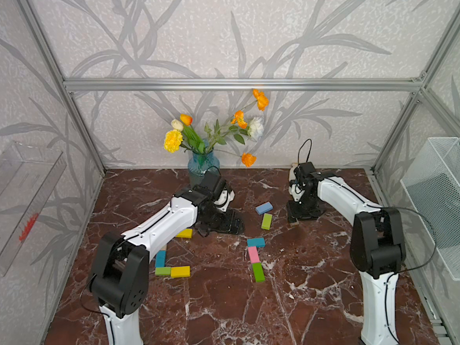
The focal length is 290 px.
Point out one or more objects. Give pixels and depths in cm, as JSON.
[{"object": "pink block", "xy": [254, 256], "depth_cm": 96.2}, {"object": "artificial flower bouquet", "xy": [183, 134], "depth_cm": 100.9}]
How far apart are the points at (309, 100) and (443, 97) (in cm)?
40.7
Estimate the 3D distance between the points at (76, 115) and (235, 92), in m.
0.570
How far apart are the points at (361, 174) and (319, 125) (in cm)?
29.0
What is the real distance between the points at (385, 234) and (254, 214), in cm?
51.7
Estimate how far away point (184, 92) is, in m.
1.006
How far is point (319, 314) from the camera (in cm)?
85.6
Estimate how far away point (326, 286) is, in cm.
91.0
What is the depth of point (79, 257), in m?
0.978
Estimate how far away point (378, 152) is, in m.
1.212
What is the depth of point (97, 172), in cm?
124.1
